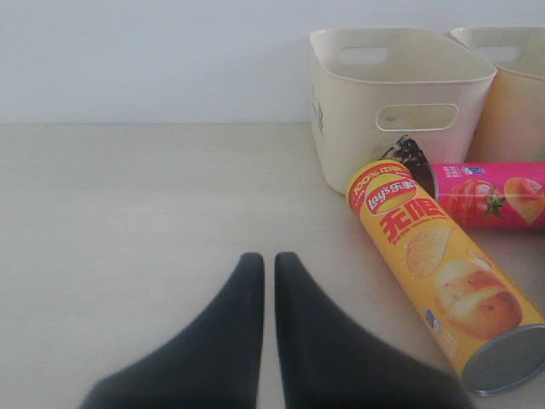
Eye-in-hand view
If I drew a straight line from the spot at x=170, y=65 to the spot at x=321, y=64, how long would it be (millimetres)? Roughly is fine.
286 millimeters
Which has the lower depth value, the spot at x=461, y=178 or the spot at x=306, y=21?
the spot at x=461, y=178
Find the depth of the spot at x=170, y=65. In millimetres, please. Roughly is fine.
648 millimeters
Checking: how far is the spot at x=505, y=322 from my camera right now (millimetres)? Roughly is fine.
261 millimeters
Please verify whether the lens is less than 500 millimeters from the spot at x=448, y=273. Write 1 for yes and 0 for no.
1
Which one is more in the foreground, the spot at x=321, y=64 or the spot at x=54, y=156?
the spot at x=321, y=64
